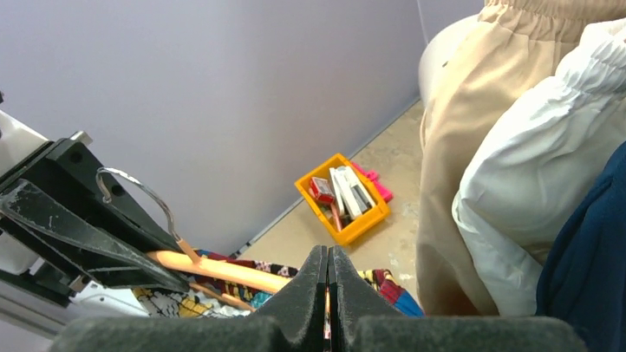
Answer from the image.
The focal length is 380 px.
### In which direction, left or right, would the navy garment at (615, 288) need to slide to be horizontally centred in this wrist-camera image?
left

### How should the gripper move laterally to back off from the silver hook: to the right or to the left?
right

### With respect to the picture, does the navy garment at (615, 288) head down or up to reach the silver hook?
up

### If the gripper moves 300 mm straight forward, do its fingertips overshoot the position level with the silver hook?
yes

